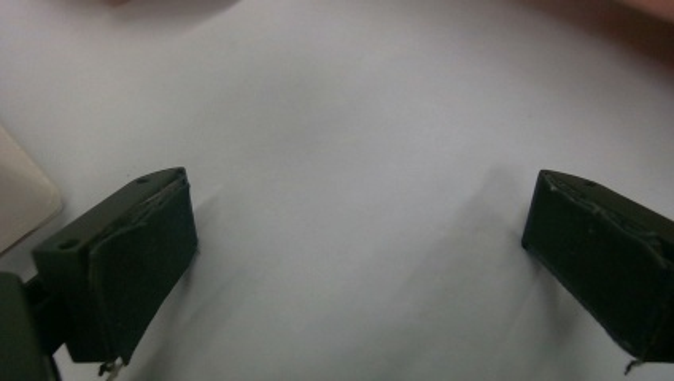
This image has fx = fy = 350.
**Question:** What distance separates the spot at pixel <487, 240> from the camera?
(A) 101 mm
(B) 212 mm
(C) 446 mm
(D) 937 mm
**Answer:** (A)

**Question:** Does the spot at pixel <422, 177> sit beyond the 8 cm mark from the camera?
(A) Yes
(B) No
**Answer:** (A)

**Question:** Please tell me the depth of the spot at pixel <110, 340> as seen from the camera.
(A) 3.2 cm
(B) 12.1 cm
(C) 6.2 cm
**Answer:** (C)

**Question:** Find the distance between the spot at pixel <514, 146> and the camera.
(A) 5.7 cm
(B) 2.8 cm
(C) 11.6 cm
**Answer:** (C)

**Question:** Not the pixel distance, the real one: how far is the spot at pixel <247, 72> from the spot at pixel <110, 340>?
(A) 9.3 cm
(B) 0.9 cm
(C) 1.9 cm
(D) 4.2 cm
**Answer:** (A)

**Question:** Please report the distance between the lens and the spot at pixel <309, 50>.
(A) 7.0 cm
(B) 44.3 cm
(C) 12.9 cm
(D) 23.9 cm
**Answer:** (C)

